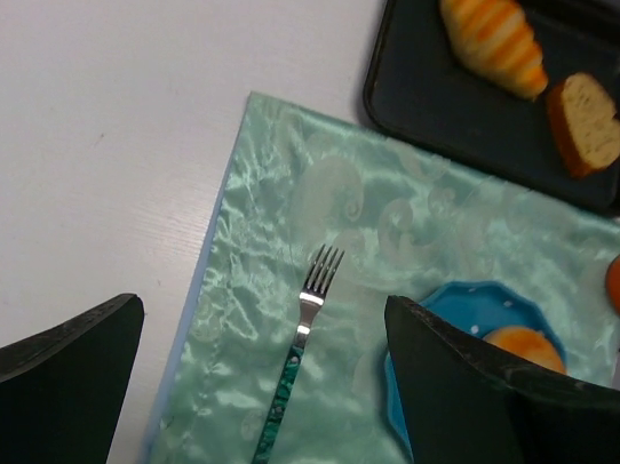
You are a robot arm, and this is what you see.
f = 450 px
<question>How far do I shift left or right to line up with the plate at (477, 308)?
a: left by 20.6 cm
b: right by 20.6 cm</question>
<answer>b</answer>
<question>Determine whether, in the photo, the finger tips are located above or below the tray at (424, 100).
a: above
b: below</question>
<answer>b</answer>
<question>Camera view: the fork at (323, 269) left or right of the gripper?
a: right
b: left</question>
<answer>a</answer>
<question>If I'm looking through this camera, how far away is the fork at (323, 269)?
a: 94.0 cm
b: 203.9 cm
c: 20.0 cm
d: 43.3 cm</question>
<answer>d</answer>
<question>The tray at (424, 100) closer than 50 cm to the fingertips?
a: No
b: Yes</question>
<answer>b</answer>
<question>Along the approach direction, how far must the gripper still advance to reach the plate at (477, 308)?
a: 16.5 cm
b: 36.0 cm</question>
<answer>a</answer>
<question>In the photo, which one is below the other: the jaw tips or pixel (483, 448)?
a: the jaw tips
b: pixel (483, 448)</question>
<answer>b</answer>
